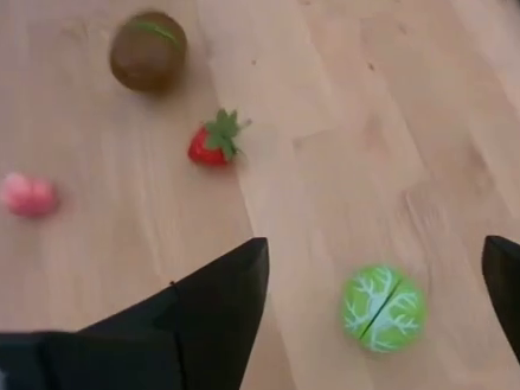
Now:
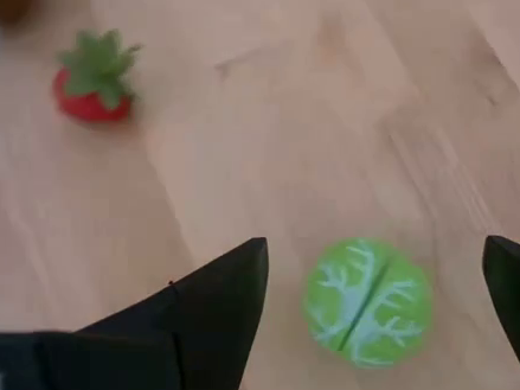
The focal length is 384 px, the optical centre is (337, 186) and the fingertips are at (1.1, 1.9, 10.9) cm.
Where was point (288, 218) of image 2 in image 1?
[331, 246]
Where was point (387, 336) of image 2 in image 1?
[396, 326]
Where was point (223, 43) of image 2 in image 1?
[300, 125]
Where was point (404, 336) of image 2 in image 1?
[407, 328]
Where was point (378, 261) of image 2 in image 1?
[394, 279]
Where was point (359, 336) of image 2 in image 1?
[377, 325]
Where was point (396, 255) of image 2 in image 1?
[405, 278]
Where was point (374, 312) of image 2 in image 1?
[389, 310]
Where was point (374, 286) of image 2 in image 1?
[391, 294]
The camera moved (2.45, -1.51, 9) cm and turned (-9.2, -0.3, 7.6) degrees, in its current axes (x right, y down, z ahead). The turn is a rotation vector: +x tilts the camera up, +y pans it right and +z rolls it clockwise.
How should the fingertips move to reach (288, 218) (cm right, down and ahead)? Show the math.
In image 1: (331, 246)
Lens distortion: small
Corrected for the turn = (331, 246) rotated by (9.2, 0.3, -7.6) degrees = (337, 184)
Parallax in x = 337 - 288 = 49 px
Pixels from centre = 337 - 337 = 0 px
Depth = (focal length * move right - pixels from centre * move ahead) / parallax = (384 * 2.45 - 0 * 9) / 49 = (940.8 - 0) / 49 = 940.8 / 49 = 19.2 cm
Right of the camera = (x - centre x) * depth / focal length = (288 - 337) * 19.2 / 384 = -2.4 cm
Down from the camera = (y - centre y) * depth / focal length = (218 - 186) * 19.2 / 384 = 1.6 cm
From the fingertips = (right, down, depth) - fingertips = (-2.4, 1.6, 19.2) - (1.1, 1.9, 10.9) = (-3.5, -0.3, 8.3) cm
Between the fingers? no
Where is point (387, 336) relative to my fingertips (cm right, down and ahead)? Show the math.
In image 1: (396, 326)
Lens distortion: small
Corrected for the turn = (396, 326) rotated by (9.2, 0.3, -7.6) degrees = (409, 251)
Parallax in y = 251 - 336 = -85 px
Pixels from centre = 251 - 186 = 65 px
Depth = (focal length * move down - pixels from centre * move ahead) / parallax = (384 * (-1.51) - 65 * 9) / (-85) = (-579.84 - 585) / (-85) = -1164.84 / (-85) = 13.7 cm
Right of the camera = (x - centre x) * depth / focal length = (387 - 337) * 13.7 / 384 = 1.8 cm
Down from the camera = (y - centre y) * depth / focal length = (336 - 186) * 13.7 / 384 = 5.4 cm
From the fingertips = (right, down, depth) - fingertips = (1.8, 5.4, 13.7) - (1.1, 1.9, 10.9) = (0.7, 3.5, 2.8) cm
Between the fingers? no
